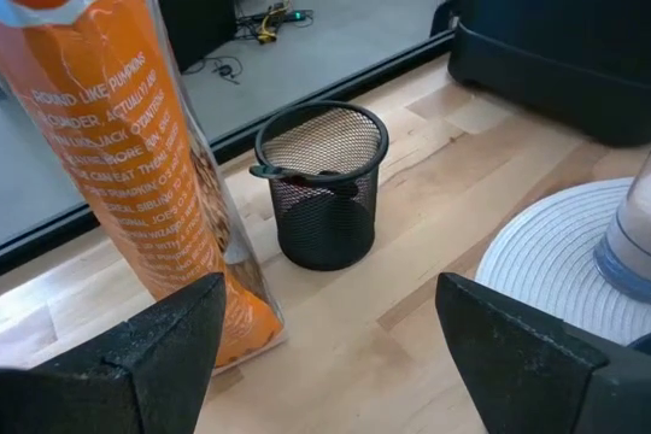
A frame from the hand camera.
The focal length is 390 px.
the orange cereal bag near 124,157 relative to the jaws, all three axes please
In cm, please. Use a full sentence. Answer: For the jaws to reach the orange cereal bag near 124,157, they need to travel 5.6cm to the left, 3.6cm up and 0.6cm forward.
